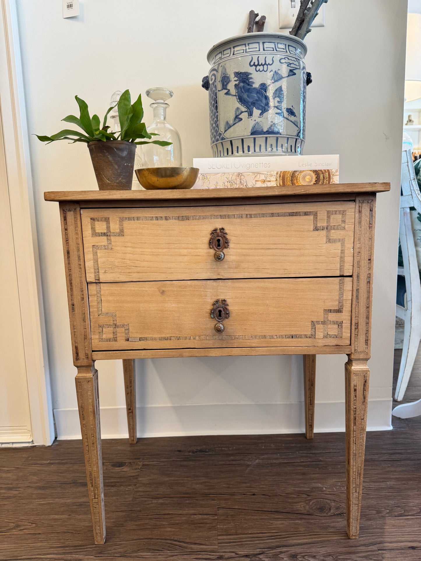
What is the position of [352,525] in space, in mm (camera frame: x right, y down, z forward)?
(317, 548, 802)

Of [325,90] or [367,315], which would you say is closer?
[367,315]

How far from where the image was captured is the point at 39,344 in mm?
1176

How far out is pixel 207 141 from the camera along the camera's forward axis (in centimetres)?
113

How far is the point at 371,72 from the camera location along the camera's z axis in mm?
1091

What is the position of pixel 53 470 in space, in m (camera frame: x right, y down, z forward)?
(-0.47, 0.57, 1.08)

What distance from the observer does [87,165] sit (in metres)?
1.13

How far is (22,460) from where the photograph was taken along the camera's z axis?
1141 millimetres

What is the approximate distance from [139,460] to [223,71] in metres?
1.12

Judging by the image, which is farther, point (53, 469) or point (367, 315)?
point (53, 469)

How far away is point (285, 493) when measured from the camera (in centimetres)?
95

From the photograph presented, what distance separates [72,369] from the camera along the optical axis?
1.22 metres

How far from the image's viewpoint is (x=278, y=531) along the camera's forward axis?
2.73 ft

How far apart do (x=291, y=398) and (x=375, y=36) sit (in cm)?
116

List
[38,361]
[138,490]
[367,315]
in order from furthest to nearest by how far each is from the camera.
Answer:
[38,361] > [138,490] > [367,315]

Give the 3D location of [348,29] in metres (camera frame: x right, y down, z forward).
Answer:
(0.41, -0.75, 1.07)

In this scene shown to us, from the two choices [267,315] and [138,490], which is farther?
[138,490]

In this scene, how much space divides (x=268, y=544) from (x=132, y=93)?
1.26m

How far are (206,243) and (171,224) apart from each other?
8 cm

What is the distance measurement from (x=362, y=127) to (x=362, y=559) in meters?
1.13

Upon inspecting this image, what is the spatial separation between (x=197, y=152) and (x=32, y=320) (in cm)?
76

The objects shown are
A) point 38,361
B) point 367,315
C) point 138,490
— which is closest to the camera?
point 367,315

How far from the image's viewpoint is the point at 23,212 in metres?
1.11
